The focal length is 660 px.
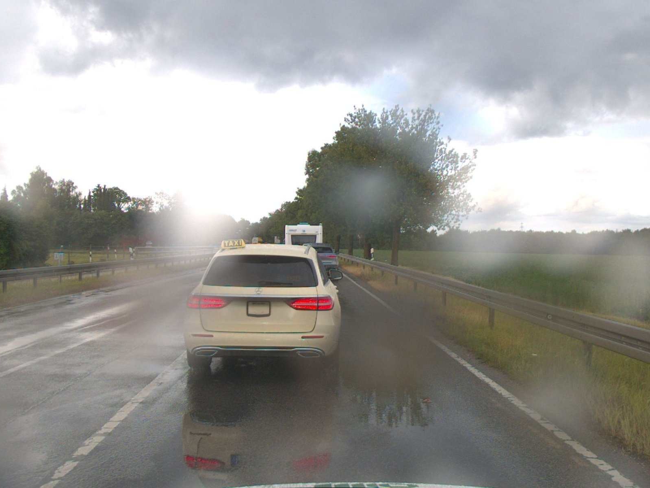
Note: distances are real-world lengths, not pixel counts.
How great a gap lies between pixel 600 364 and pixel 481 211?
39297 mm

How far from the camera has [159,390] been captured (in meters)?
6.80

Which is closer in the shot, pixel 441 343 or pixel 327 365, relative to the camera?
pixel 327 365

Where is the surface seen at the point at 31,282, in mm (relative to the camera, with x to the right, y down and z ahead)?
(-9453, 1166, 21276)

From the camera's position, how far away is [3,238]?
141 ft

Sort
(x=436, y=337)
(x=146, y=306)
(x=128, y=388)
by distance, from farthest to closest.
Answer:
(x=146, y=306) > (x=436, y=337) > (x=128, y=388)

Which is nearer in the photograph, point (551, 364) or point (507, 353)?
point (551, 364)

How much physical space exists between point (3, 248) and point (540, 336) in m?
40.7

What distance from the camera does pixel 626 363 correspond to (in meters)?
8.29

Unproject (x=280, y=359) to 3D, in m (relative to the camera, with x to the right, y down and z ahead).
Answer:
(-0.47, 1.15, 6.88)

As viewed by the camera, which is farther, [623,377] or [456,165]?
[456,165]

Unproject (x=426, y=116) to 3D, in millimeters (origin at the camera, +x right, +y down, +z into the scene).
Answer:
(7035, -8400, 45240)

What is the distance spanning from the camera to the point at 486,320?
12.7 m

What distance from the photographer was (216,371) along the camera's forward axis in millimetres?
6828

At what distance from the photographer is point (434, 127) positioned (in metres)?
45.4

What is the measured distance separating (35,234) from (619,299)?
128 ft

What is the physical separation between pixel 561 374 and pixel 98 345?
6.58 meters

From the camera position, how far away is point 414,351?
9.37 metres

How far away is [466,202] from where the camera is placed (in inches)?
1671

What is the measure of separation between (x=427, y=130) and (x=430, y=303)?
27.8 metres

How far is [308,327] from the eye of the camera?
698 cm

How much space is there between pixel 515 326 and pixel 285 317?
6.33 m

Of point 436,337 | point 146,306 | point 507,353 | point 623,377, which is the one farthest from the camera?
point 146,306
